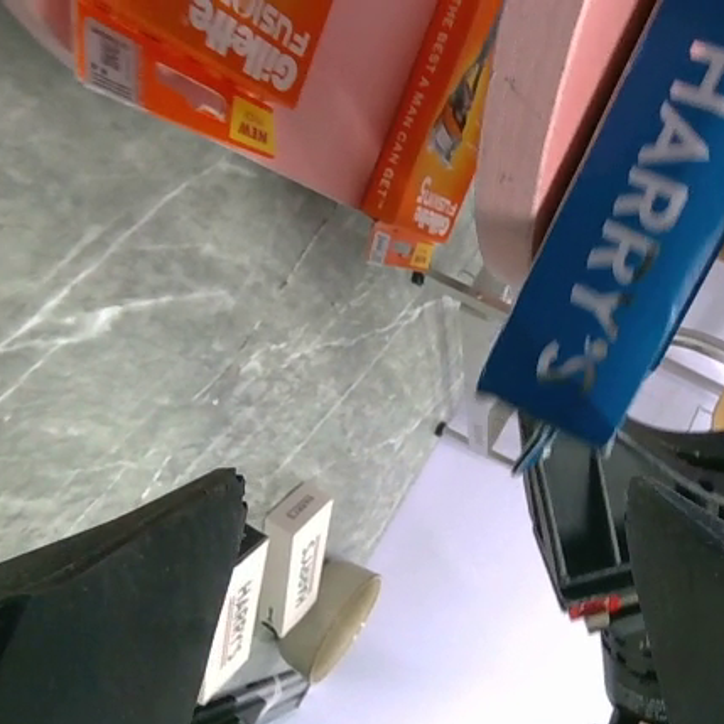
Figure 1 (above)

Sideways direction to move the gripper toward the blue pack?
Right.
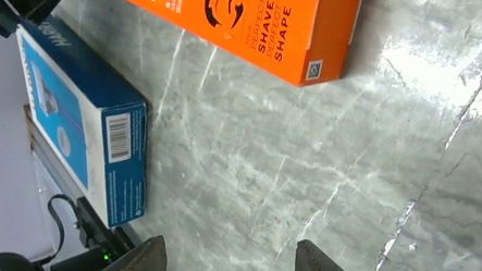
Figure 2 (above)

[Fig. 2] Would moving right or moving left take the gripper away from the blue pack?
Right.
